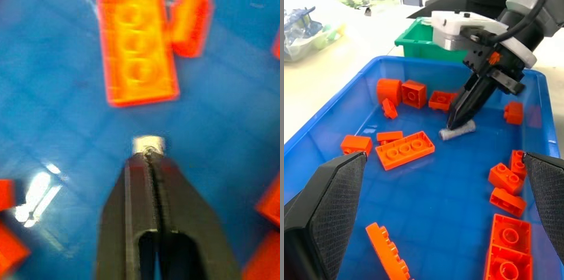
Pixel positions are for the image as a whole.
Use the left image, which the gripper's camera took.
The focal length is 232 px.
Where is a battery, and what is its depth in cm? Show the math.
Pixel: (148, 143)
Edge pixels: (133, 145), (165, 145)
Apparent size = 165 - 133 = 32 px
True size ~ 1.7 cm
Distance = focal length * true size / apparent size = 232 * 1.7 / 32 = 12.3 cm
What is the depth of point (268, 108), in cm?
12.1
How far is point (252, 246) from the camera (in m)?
0.109
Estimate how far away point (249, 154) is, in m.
0.117
